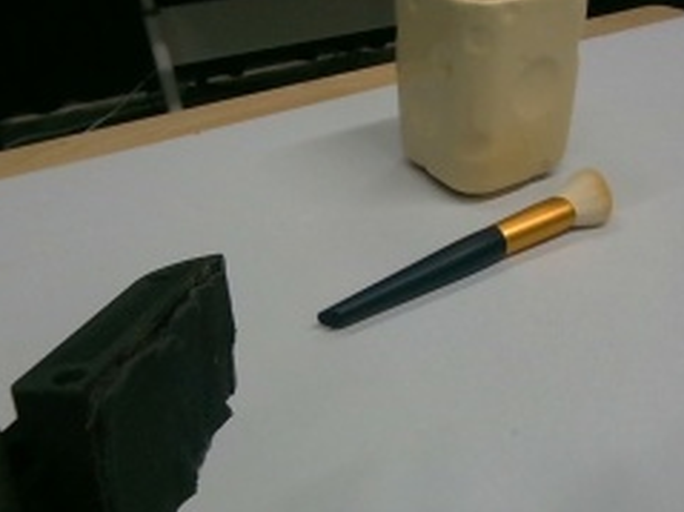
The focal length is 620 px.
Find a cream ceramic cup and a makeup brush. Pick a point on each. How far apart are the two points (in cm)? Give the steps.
Cream ceramic cup: at (490, 10), depth ≈ 29.1 cm
Makeup brush: at (579, 207), depth ≈ 32.4 cm
Difference in the image plane ≈ 10.2 cm
Depth difference = 32.4 - 29.1 = 3.3 cm
Distance = √(difference in the image plane² + depth difference²) = √(10.2² + 3.3²) = 10.7 cm
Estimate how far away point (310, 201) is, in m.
0.360
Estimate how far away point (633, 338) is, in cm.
26.9
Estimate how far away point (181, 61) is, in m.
1.681
